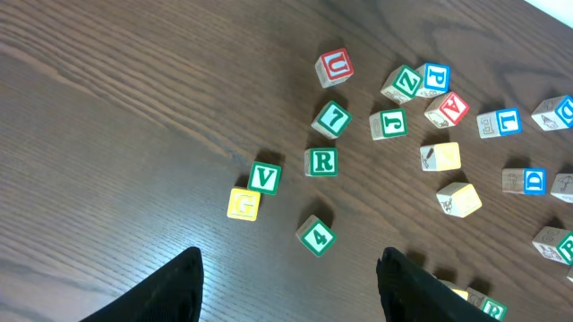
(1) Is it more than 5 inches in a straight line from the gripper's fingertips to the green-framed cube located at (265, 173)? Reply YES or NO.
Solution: YES
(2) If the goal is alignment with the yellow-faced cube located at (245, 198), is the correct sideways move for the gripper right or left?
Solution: left
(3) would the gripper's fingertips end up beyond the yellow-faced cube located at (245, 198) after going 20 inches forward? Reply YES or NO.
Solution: YES
